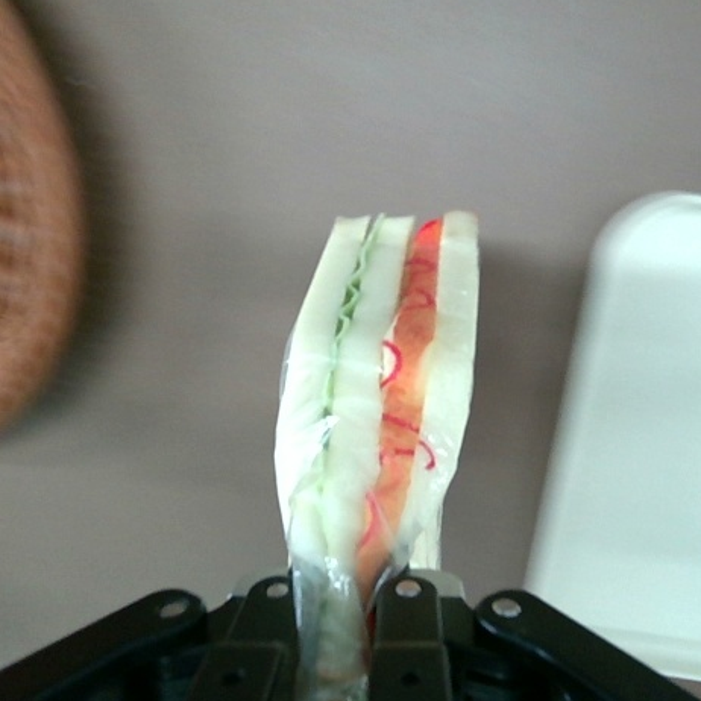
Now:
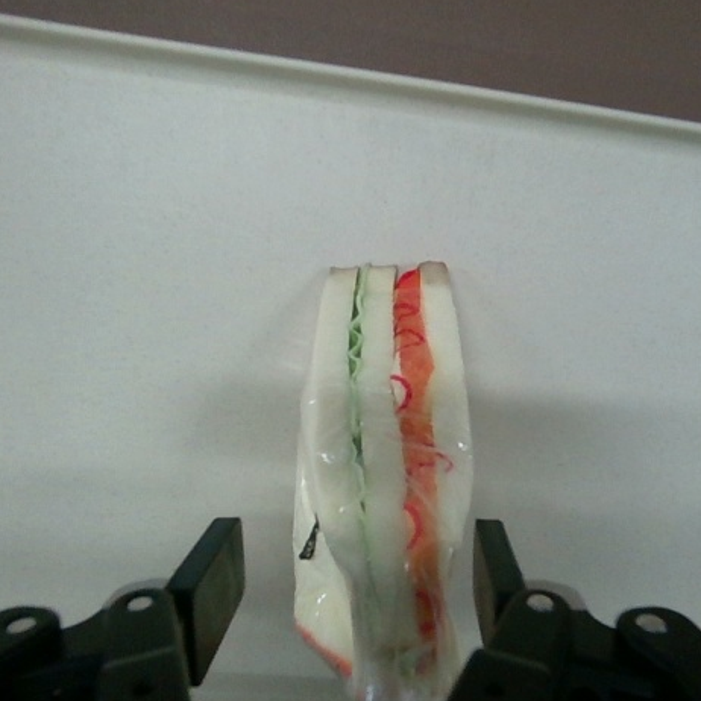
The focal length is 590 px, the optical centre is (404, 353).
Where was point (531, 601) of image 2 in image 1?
on the gripper
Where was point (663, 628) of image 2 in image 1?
on the gripper
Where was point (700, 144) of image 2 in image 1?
out of view
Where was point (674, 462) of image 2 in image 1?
out of view
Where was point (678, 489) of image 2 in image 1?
out of view
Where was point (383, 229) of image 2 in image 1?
out of view
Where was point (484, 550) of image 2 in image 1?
on the gripper
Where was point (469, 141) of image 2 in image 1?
out of view
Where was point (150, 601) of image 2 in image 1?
on the gripper
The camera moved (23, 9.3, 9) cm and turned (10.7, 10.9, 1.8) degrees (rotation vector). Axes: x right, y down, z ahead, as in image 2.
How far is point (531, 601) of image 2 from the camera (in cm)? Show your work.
Same point in image 1: it moves with the camera, so can't triangulate
Estimated depth ≈ 11.1 cm
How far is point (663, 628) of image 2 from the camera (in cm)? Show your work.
Same point in image 1: it moves with the camera, so can't triangulate
Estimated depth ≈ 10.1 cm
